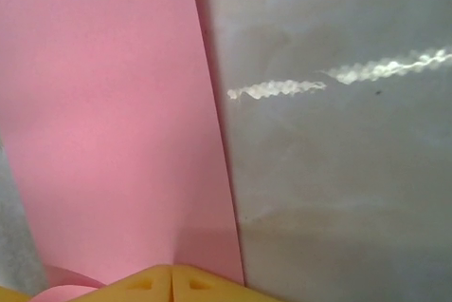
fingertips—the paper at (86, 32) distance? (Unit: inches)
2.6 in

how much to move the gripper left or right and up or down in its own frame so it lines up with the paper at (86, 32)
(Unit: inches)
0.9 in left, then 2.2 in up

